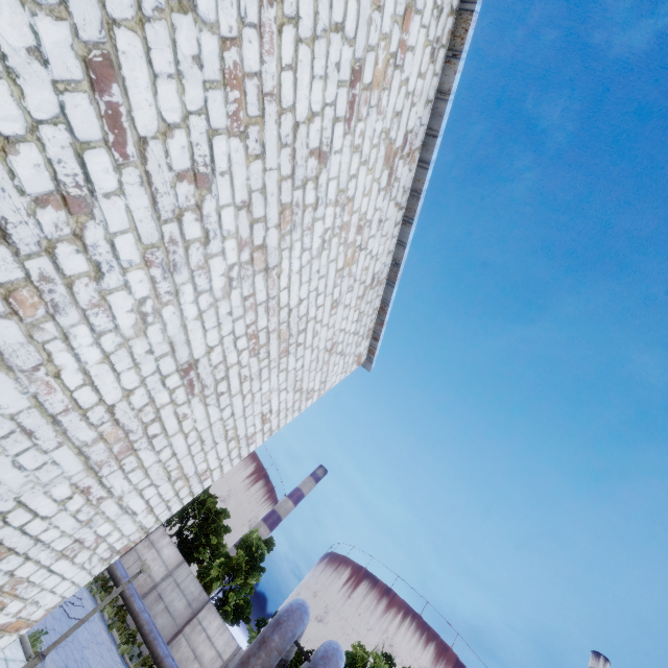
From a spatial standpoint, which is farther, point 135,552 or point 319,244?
point 135,552

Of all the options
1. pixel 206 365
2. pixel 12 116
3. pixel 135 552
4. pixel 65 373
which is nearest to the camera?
pixel 12 116

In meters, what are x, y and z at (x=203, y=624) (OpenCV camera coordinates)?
(-7.37, 16.36, 18.80)

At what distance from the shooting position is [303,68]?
13.2 ft

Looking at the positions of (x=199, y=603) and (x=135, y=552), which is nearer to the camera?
(x=199, y=603)

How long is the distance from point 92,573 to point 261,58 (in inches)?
347

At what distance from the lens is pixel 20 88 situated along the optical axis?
246cm

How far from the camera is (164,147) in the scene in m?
3.38

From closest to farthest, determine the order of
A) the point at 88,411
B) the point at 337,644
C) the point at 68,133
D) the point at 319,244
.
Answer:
1. the point at 68,133
2. the point at 88,411
3. the point at 319,244
4. the point at 337,644

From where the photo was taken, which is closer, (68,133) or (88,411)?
(68,133)

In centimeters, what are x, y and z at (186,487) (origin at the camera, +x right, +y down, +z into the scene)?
(-317, 331, 717)

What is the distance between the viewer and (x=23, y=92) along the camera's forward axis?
2.49 m

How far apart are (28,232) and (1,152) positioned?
2.08ft

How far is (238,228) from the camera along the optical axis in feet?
15.0

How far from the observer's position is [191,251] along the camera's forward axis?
13.9 ft

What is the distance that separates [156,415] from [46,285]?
8.96 ft

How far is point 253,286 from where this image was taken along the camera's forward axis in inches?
212

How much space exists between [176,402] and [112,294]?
2346 millimetres

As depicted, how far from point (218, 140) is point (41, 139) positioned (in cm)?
161

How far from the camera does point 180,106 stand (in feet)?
10.8

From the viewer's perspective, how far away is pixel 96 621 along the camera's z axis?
48.4 feet

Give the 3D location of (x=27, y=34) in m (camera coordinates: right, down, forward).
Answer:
(-2.16, -2.11, 2.36)

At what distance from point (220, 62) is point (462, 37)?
4585 mm
